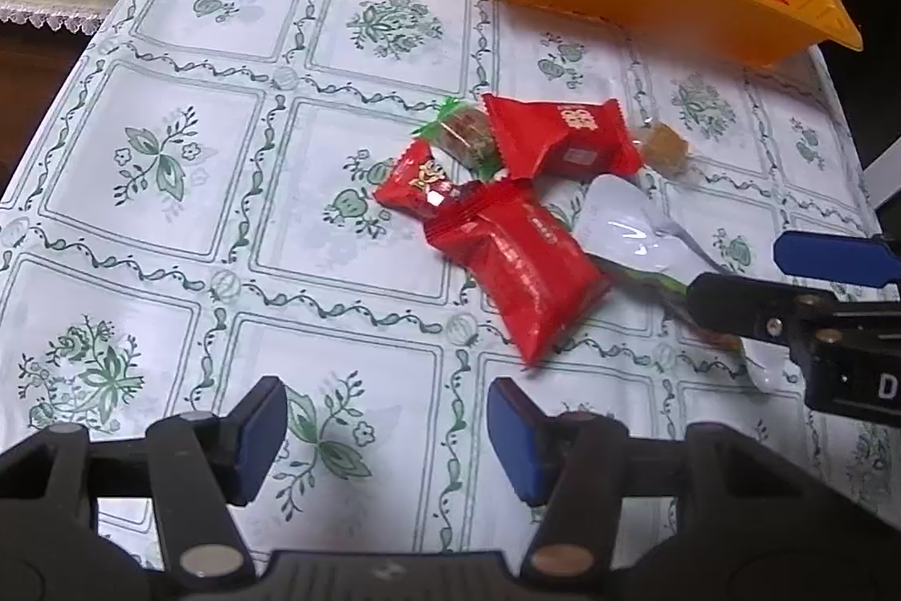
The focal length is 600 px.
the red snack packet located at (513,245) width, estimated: 3.6 centimeters
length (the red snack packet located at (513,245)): 6.2 centimeters
